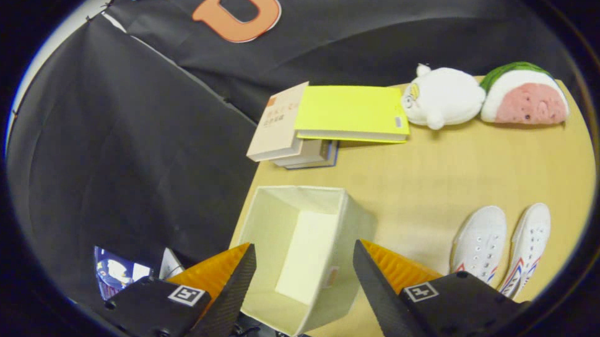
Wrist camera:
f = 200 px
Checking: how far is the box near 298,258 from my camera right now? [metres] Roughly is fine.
roughly 0.41 meters
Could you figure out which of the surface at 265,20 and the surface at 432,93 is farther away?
the surface at 265,20
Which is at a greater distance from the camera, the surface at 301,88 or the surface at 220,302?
the surface at 301,88
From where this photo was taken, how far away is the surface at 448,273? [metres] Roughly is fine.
roughly 0.22 meters
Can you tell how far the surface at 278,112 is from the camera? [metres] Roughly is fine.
roughly 0.55 meters
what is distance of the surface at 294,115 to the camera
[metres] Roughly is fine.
roughly 0.50 meters
